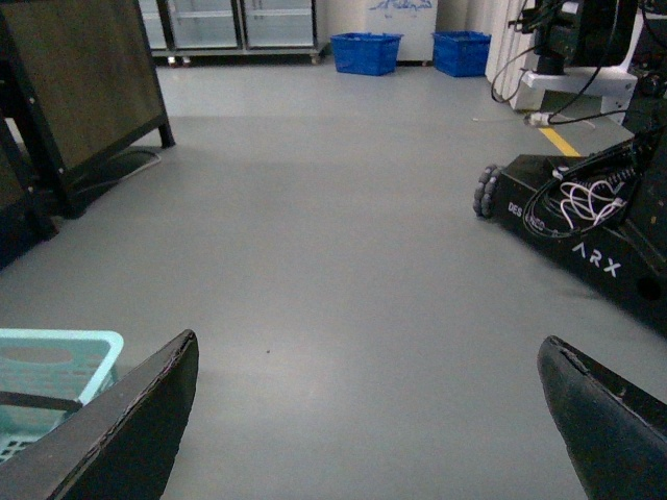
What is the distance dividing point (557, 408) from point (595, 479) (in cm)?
1.5

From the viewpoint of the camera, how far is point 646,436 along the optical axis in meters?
0.070

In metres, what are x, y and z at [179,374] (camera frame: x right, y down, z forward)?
(-0.033, 0.025, 0.087)

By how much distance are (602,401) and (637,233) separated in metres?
0.860

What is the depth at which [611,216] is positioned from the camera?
2.633 feet

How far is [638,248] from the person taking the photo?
0.747m

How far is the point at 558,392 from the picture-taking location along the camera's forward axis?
92mm

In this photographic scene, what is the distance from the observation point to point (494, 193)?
3.689 ft

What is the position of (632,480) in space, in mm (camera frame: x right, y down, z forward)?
(53, 40, 73)

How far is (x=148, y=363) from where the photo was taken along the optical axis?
3.32 inches

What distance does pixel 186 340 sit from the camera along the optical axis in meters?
0.093

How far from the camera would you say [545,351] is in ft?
0.320

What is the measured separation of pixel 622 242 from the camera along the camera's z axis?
782mm

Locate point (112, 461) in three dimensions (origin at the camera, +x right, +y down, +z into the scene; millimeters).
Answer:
(-36, 34, 67)
